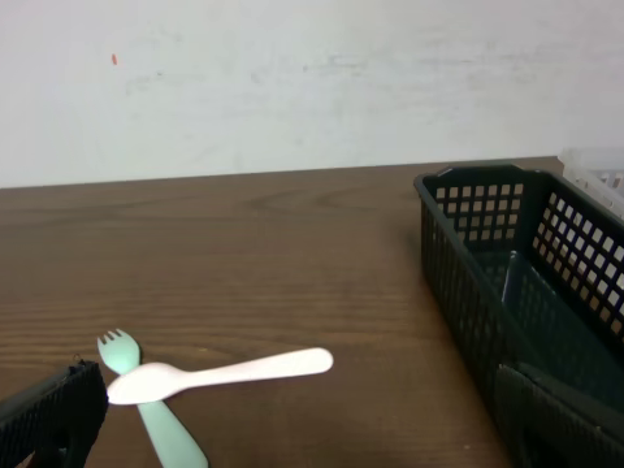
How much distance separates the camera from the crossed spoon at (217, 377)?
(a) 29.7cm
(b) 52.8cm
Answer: a
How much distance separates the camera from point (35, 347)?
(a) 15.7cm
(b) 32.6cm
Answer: b
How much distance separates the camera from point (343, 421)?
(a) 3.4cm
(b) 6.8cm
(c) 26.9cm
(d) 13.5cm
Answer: c
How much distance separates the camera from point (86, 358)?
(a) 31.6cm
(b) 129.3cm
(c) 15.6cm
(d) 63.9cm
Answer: a
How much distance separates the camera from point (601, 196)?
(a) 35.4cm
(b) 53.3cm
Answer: a
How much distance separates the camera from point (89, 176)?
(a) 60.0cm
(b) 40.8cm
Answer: a
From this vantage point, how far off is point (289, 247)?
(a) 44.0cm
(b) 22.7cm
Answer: a
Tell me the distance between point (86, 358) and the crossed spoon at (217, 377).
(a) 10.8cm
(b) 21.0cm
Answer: a
